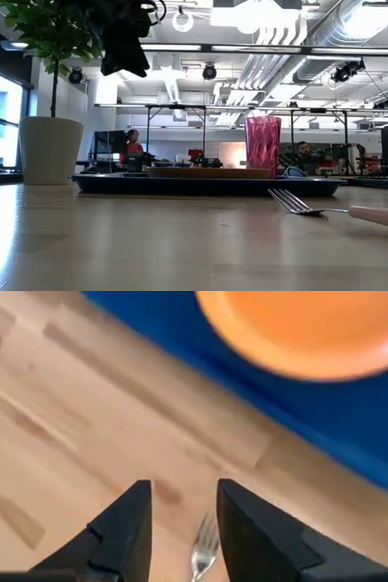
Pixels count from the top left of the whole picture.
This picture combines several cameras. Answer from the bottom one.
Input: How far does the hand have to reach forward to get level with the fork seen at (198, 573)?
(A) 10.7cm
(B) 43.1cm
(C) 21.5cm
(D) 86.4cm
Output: (C) 21.5cm
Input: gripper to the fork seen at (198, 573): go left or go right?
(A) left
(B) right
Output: (B) right
